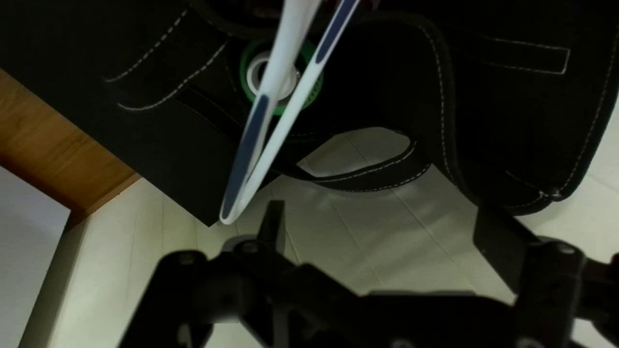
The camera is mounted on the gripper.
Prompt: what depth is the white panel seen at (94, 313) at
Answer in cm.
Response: 67.1

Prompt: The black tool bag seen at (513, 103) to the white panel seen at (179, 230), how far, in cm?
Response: 60.9

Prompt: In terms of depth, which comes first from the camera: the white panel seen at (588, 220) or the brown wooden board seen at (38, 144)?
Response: white panel

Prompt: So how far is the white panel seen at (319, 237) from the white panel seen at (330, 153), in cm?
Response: 16.2

